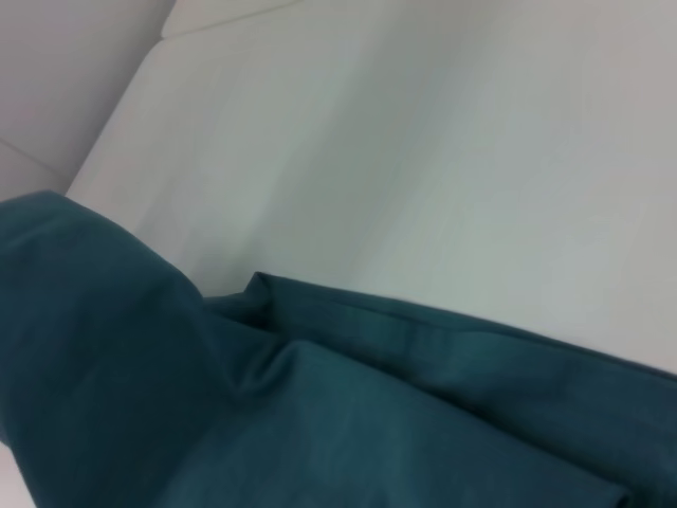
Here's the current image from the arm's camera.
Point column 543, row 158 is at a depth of 329 millimetres.
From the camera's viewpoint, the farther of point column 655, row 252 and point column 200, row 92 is point column 200, row 92.
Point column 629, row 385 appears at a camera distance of 243 millimetres.
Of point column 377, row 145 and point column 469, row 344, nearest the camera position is point column 469, row 344.
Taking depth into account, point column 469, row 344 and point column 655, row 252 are 87 millimetres apart.
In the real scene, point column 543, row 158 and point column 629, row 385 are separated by 131 millimetres, point to point.
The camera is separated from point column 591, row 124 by 319 millimetres.
